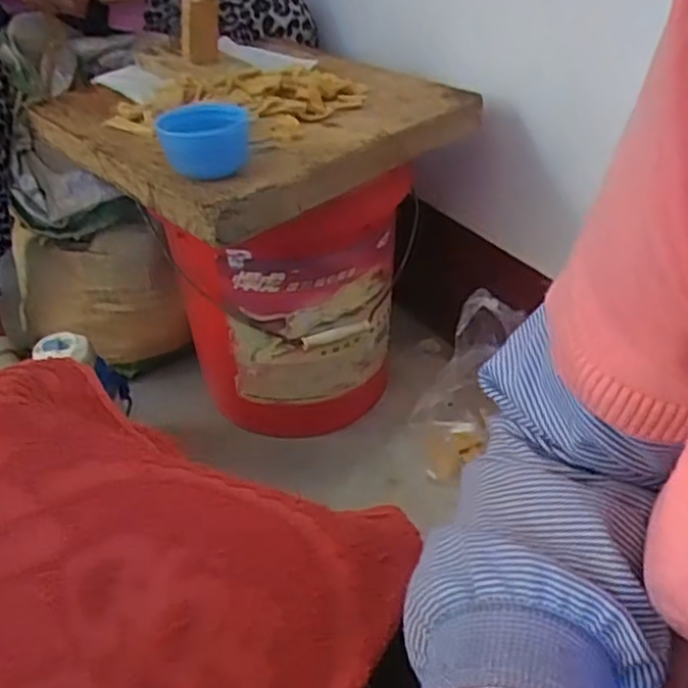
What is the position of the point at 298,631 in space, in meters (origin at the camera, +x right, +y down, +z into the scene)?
(-0.019, 0.122, 0.305)

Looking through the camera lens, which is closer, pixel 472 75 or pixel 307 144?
pixel 307 144

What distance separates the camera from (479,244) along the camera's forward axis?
88.8cm

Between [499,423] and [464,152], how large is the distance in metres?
0.553

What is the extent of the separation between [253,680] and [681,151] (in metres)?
0.250

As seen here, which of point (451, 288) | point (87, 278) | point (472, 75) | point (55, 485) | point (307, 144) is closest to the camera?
point (55, 485)

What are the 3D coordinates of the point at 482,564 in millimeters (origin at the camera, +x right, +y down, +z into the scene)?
(50, 80, 259)

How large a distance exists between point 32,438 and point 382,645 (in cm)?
17.4

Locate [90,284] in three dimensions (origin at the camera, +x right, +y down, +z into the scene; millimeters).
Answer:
(-350, -82, 991)

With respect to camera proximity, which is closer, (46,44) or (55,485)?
(55,485)

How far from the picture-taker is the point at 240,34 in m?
1.060

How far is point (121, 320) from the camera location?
3.305 feet

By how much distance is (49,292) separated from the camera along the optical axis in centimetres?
102.9

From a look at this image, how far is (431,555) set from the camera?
0.901 feet

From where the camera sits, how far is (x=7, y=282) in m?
1.258

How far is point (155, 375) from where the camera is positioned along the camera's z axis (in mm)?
1038

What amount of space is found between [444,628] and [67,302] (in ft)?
2.924

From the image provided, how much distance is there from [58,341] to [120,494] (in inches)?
21.34

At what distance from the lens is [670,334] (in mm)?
217

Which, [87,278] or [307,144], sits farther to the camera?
[87,278]

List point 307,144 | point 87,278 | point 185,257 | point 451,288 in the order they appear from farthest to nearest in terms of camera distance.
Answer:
point 87,278 > point 451,288 > point 185,257 > point 307,144

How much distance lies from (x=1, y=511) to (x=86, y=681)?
0.076m

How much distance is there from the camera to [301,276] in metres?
0.786
